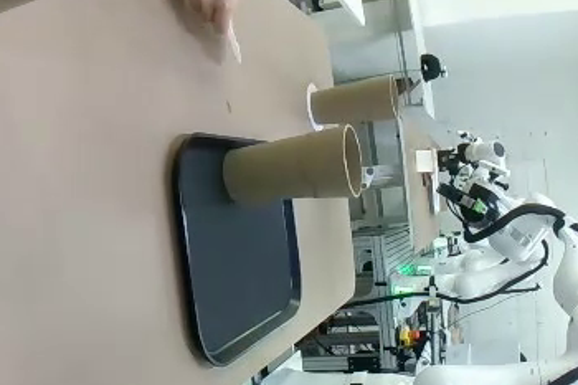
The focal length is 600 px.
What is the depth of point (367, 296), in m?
2.66
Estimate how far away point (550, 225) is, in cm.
130.4
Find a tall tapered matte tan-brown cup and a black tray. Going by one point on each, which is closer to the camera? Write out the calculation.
Tall tapered matte tan-brown cup: pixel (319, 162), depth ≈ 66.6 cm
Black tray: pixel (238, 251), depth ≈ 75.6 cm
Depths: 66.6 < 75.6
Closer: tall tapered matte tan-brown cup
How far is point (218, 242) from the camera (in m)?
0.70
